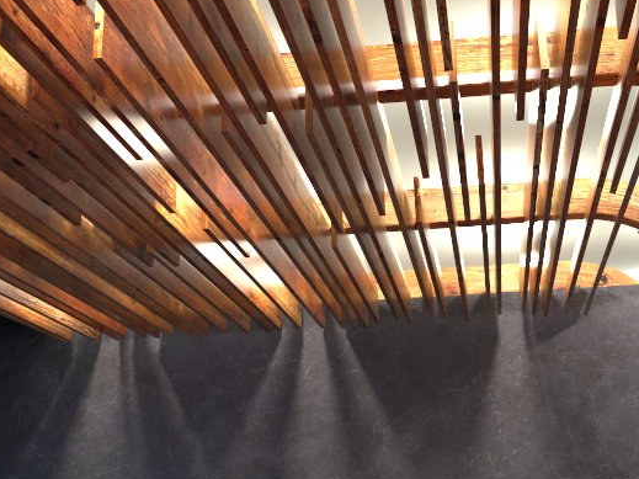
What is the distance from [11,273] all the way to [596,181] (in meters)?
2.82

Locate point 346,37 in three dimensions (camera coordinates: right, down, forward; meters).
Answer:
(0.07, -0.55, 2.89)

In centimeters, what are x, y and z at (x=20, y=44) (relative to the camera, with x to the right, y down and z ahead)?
(-81, -53, 296)

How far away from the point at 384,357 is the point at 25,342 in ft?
7.69

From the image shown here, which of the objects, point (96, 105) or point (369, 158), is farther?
point (369, 158)

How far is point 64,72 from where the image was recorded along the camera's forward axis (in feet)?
10.2

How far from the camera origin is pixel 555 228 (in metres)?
4.93

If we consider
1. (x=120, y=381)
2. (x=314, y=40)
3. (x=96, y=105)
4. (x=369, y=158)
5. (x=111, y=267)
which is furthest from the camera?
(x=120, y=381)

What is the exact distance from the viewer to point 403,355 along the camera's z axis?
677cm

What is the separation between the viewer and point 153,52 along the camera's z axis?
119 inches

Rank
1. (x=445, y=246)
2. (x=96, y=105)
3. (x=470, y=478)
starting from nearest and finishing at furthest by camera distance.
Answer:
(x=96, y=105) < (x=470, y=478) < (x=445, y=246)

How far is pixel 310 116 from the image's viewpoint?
3.58m

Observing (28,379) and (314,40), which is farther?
(28,379)

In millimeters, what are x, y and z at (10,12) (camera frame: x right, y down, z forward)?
(-784, -577, 2759)

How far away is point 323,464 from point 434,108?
12.4 feet

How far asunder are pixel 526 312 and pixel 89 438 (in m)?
2.84

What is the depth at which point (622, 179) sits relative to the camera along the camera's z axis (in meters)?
6.14

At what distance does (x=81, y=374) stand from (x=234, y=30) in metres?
4.64

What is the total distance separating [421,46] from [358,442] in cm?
414

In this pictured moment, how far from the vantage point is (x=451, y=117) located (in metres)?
5.18

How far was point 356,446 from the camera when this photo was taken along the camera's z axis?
263 inches

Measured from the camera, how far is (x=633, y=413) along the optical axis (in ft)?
21.2

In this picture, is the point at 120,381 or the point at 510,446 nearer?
the point at 510,446
